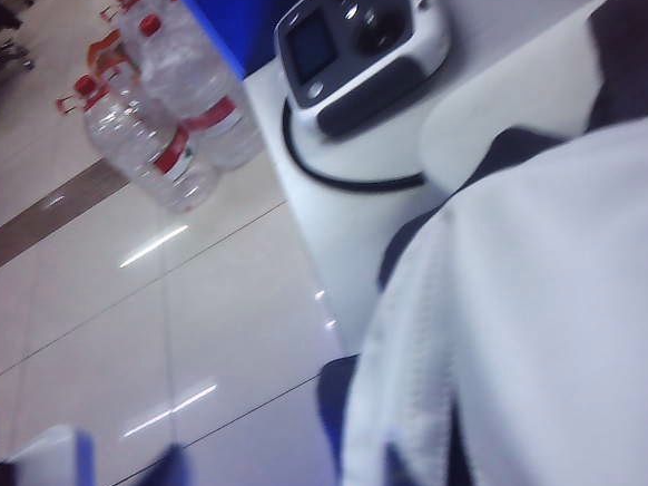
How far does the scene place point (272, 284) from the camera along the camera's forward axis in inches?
59.27

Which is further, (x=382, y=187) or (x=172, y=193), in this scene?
(x=172, y=193)

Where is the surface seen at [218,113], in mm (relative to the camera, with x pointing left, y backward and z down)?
(346, -1678, -426)

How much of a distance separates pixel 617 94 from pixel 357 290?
0.209 m

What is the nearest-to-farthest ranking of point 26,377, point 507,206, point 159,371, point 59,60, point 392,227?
point 507,206, point 392,227, point 159,371, point 26,377, point 59,60

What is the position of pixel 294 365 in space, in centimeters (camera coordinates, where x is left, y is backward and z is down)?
(7.7, -131.8, 31.8)

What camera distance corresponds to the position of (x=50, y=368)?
178.8cm

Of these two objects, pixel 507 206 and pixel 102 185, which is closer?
pixel 507 206

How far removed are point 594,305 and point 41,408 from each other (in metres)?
1.944

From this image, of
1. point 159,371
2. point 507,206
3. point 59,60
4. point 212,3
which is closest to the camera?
point 507,206

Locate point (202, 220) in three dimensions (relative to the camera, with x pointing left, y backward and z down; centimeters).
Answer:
(43.9, -182.9, -8.2)

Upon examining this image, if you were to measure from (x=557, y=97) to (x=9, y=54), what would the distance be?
14.602ft

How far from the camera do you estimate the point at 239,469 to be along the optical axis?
123.4cm

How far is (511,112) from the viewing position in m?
0.318

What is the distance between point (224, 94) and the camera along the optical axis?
1.648 metres

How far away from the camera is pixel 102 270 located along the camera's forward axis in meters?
1.955

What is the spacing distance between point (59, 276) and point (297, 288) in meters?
1.172

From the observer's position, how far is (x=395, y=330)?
182mm

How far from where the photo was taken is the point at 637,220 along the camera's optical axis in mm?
123

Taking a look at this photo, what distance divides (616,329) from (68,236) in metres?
2.397

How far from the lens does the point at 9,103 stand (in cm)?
342.5

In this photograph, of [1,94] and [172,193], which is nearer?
[172,193]

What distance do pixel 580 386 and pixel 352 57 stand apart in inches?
14.95
